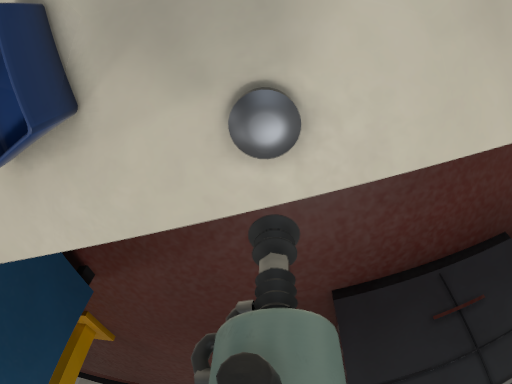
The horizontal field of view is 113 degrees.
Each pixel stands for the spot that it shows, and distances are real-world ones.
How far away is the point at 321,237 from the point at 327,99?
1.128 m

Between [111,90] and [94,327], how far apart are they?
2.626 metres

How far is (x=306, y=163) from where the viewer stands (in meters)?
0.278

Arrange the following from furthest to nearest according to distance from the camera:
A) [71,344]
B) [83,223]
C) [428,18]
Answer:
1. [71,344]
2. [83,223]
3. [428,18]

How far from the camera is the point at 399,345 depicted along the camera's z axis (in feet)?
3.390

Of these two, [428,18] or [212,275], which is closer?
[428,18]

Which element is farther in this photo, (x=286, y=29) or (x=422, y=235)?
(x=422, y=235)

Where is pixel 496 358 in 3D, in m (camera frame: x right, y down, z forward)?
(1.192, 0.825, 0.690)

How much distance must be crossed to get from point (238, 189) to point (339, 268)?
50.92 inches

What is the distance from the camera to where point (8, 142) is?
0.266m

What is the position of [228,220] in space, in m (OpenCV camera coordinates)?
(-0.134, 0.139, 1.255)

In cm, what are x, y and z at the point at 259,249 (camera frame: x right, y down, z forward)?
(0.1, 2.4, 10.8)

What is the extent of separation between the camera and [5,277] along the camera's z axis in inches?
33.14

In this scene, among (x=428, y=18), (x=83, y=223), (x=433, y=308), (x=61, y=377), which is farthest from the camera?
(x=61, y=377)

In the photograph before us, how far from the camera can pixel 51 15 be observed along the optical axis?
188 mm

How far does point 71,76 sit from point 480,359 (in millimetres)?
1715

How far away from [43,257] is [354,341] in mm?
1826

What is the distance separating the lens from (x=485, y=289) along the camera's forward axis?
1029 mm

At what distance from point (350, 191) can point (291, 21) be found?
1.037m

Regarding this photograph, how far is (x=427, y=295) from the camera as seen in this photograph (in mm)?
1201

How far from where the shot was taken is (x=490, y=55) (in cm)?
19.0

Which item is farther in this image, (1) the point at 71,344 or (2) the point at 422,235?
(1) the point at 71,344

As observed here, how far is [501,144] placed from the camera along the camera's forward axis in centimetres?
24.4
